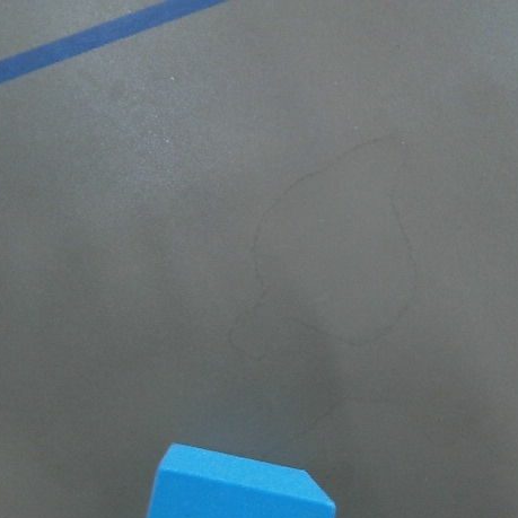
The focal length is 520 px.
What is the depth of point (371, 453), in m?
0.193
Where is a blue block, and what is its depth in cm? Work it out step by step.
Position in the image: (212, 497)
Opposite edges: (152, 493), (323, 493)
Size in the image = 323 − 152 = 171 px
Physical size ≈ 4.9 cm
Depth = focal length × physical size / size in the image = 520 × 4.9 / 171 = 14.9 cm
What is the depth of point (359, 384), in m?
0.197
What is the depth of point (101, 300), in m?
0.203
